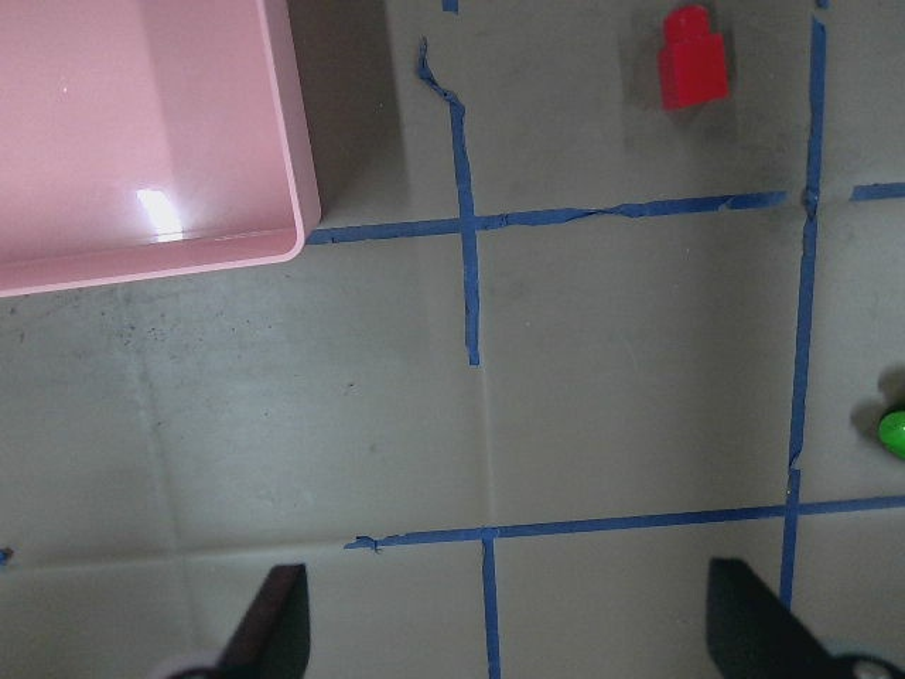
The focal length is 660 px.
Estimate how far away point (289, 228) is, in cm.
45.5
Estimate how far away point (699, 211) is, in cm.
45.5
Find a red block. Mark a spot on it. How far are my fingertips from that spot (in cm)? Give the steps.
Where the fingertips would meet: pixel (503, 576), depth ≈ 16.0 cm
Red block: pixel (693, 57), depth ≈ 40.1 cm
Forward = object depth - fingertip depth = 40.1 - 16.0 = 24.1 cm
Right of the fingertips ≈ 13.4 cm
Down from the fingertips ≈ -23.0 cm
Straight-line distance = sqrt(forward^2 + right^2 + down^2) = sqrt(24.1^2 + 13.4^2 + (-23.0)^2) = 35.9 cm
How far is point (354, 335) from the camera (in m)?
0.48
